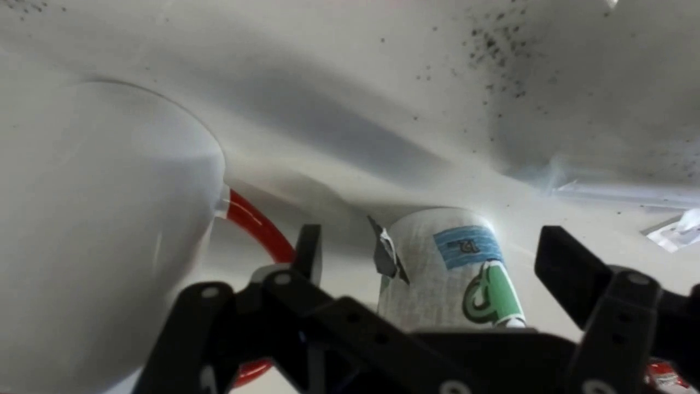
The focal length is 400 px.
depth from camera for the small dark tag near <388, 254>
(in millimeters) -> 170 mm
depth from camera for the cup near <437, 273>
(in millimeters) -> 178 mm
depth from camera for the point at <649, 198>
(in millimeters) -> 182 mm
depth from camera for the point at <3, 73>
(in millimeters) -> 149 mm
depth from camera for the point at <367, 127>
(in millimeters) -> 161 mm
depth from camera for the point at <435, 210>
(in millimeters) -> 202 mm
